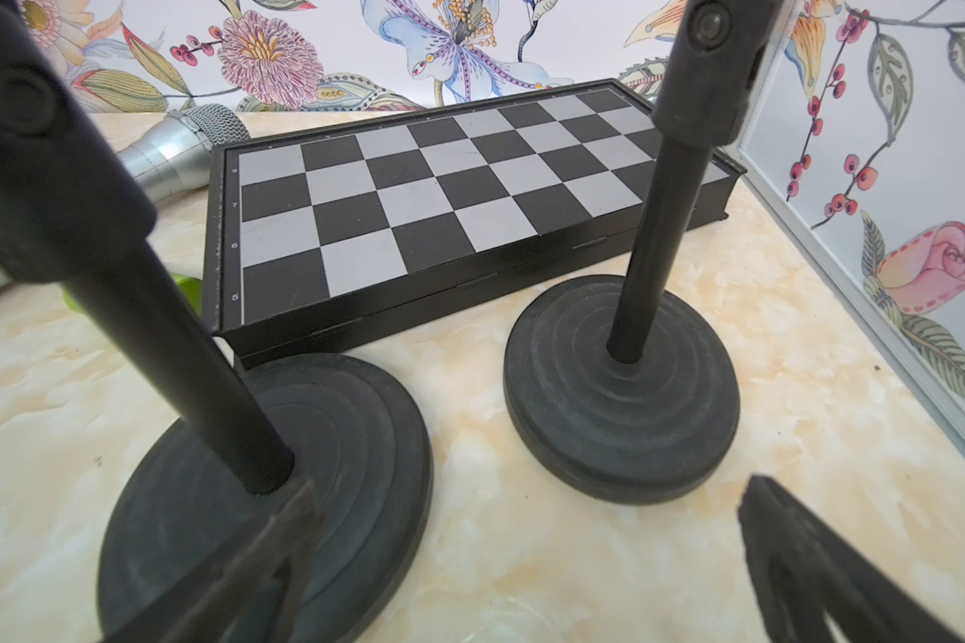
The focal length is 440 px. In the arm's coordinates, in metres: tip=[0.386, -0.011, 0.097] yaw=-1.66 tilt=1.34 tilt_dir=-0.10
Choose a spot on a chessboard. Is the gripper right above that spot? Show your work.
Chessboard: pixel (383, 223)
Going straight down, the gripper lands at: (520, 634)
Offset right in the picture ~ -0.083 m
Offset up in the picture ~ 0.161 m
Picture right, in the arm's axes = (cos(yaw), sin(yaw)) = (cos(-1.66), sin(-1.66)) = (-0.089, -0.996)
Picture up, in the arm's axes = (-sin(yaw), cos(yaw)) = (0.996, -0.089)
Move = offset right * picture right + offset up * picture up = -0.083 * (-0.089, -0.996) + 0.161 * (0.996, -0.089) = (0.168, 0.068) m
Goal = tip + move = (0.386, -0.011) + (0.168, 0.068) = (0.554, 0.057) m
Distance to move = sqrt(0.168**2 + 0.068**2) = 0.181 m
Lined up (within 0.02 m)? 0.181 >= 0.02, so no
